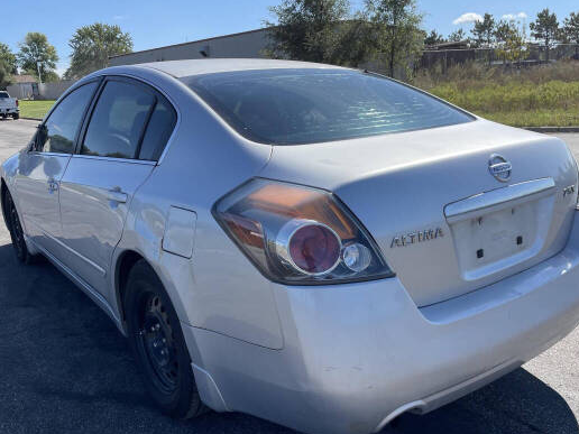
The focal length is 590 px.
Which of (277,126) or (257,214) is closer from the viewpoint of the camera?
(257,214)

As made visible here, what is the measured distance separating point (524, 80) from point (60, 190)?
87.7 feet

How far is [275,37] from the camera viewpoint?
32.5 m

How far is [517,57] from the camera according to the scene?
40.2 meters

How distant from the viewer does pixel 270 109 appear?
2.68 m

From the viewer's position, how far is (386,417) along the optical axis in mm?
1934

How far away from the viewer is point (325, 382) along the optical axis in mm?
1862

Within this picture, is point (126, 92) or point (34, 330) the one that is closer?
point (126, 92)

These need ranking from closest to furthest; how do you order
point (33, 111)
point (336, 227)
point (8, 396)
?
point (336, 227), point (8, 396), point (33, 111)

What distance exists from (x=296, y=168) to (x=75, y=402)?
5.80ft

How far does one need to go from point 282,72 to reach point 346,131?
0.82 metres

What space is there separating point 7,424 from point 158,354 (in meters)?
0.76

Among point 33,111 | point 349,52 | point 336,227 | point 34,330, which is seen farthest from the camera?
point 33,111

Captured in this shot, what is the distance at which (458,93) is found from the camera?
76.9ft

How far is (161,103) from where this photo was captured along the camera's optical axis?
2.87 m

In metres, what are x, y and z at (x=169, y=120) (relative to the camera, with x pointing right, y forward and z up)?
(-0.55, 2.74, 0.44)

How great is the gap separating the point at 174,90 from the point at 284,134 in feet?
2.25

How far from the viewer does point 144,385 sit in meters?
3.02

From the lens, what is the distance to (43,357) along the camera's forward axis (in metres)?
3.49

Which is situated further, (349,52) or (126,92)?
(349,52)

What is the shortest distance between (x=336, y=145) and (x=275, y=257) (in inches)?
25.3

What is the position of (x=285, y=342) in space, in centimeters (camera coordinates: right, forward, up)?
(-1, 191, -41)

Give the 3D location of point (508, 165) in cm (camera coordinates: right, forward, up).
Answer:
(84, 226, 20)
